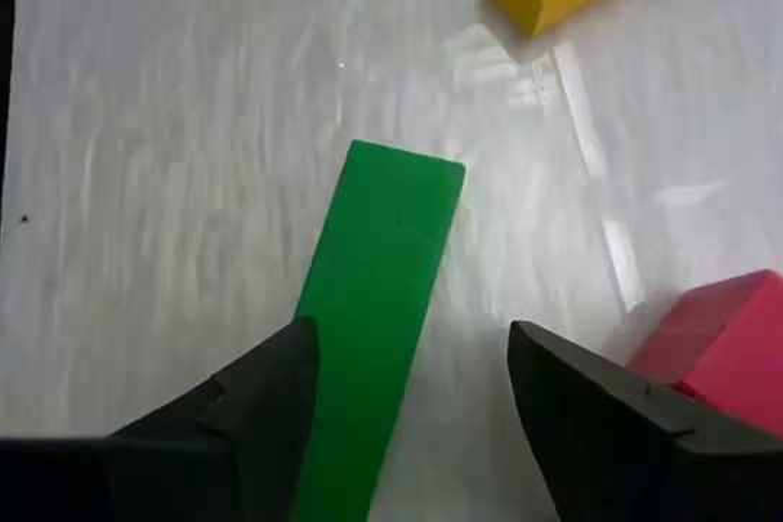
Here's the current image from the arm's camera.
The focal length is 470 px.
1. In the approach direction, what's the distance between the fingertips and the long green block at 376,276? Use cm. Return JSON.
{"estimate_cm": 0.8}
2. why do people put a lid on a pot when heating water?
it traps heat and steam so the water boils faster.
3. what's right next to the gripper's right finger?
a pinkish-red block
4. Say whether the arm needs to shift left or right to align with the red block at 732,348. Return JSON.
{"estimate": "right"}
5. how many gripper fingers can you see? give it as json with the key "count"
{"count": 2}
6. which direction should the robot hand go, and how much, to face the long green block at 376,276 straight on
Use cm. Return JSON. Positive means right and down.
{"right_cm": -0.9, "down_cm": -1.3}
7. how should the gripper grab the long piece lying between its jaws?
pinch it across its narrow sides
